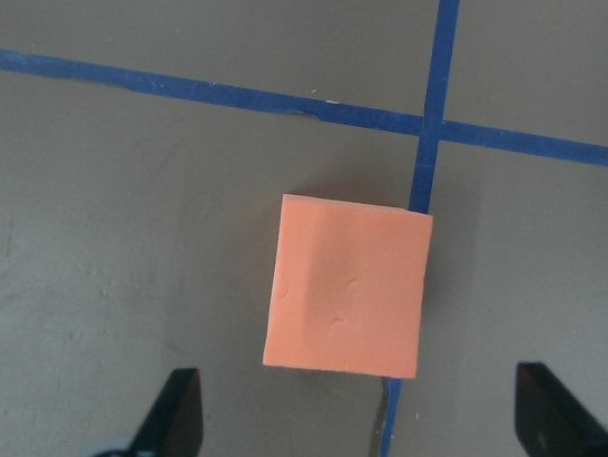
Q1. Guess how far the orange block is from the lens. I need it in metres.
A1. 0.193 m

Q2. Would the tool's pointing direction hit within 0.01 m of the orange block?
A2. Nope

